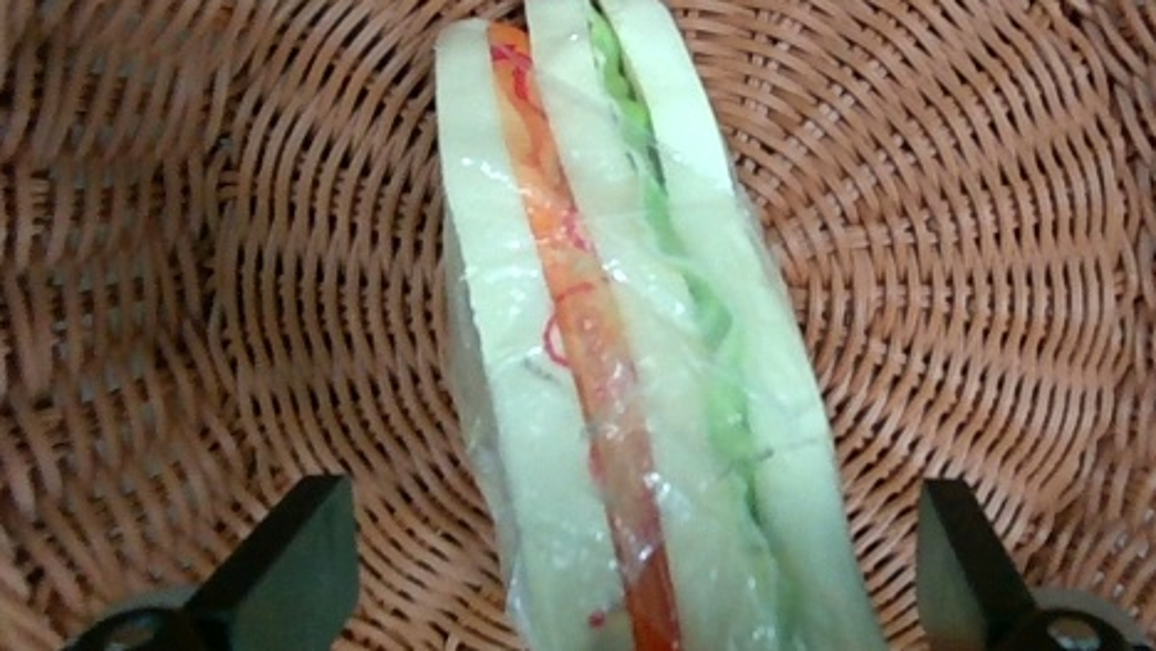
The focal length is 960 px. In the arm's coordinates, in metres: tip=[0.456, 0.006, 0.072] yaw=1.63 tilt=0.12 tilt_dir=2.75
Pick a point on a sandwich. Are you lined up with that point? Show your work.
Sandwich: pixel (632, 424)
Spot straight below the gripper: (643, 496)
Error right in the image: about -0.001 m
Error up in the image: about 0.020 m
Image right, in the arm's axes = (cos(yaw), sin(yaw)) = (cos(1.63), sin(1.63)) = (-0.059, 0.998)
Image up, in the arm's axes = (-sin(yaw), cos(yaw)) = (-0.998, -0.059)
Move = error right * image right + error up * image up = -0.001 * (-0.059, 0.998) + 0.020 * (-0.998, -0.059) = (-0.020, -0.002) m
New position = tip + move = (0.456, 0.006) + (-0.020, -0.002) = (0.436, 0.004) m
Distance to move = sqrt((-0.020)^2 + (-0.002)^2) = 0.02010 m
Lined up (within 0.02 m)? 0.02010 >= 0.02, so no
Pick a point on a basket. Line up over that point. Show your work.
Basket: pixel (1105, 30)
Spot straight below the gripper: (643, 496)
Error right in the image: about 0.105 m
Error up in the image: about 0.083 m
Image right, in the arm's axes = (cos(yaw), sin(yaw)) = (cos(1.63), sin(1.63)) = (-0.059, 0.998)
Image up, in the arm's axes = (-sin(yaw), cos(yaw)) = (-0.998, -0.059)
Move = error right * image right + error up * image up = 0.105 * (-0.059, 0.998) + 0.083 * (-0.998, -0.059) = (-0.089, 0.100) m
New position = tip + move = (0.456, 0.006) + (-0.089, 0.100) = (0.367, 0.106) m
Distance to move = sqrt((-0.089)^2 + 0.100^2) = 0.134 m
Lined up to begin with (within 0.02 m)? 0.134 >= 0.02, so no
